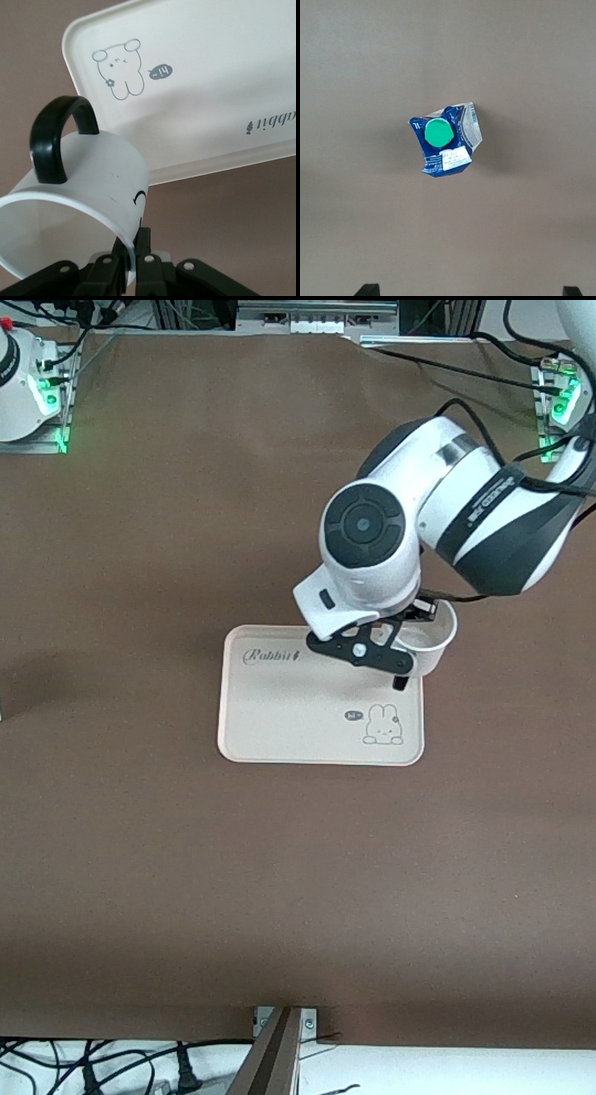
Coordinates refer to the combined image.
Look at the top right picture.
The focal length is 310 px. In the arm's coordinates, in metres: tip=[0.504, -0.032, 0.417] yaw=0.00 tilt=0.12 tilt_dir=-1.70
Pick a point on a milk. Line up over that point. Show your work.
Milk: pixel (442, 139)
Going straight down, the gripper lands at: (490, 159)
Offset right in the picture ~ -0.050 m
Offset up in the picture ~ 0.059 m
Picture right, in the arm's axes = (cos(yaw), sin(yaw)) = (cos(0.00), sin(0.00)) = (1.000, 0.000)
Picture up, in the arm's axes = (-sin(yaw), cos(yaw)) = (0.000, 1.000)
Move = offset right * picture right + offset up * picture up = -0.050 * (1.000, 0.000) + 0.059 * (0.000, 1.000) = (-0.050, 0.059) m
New position = tip + move = (0.504, -0.032) + (-0.050, 0.059) = (0.454, 0.027) m
Length of the move = sqrt((-0.050)**2 + 0.059**2) = 0.077 m
Lined up to begin with (within 0.02 m)? 0.077 >= 0.02, so no
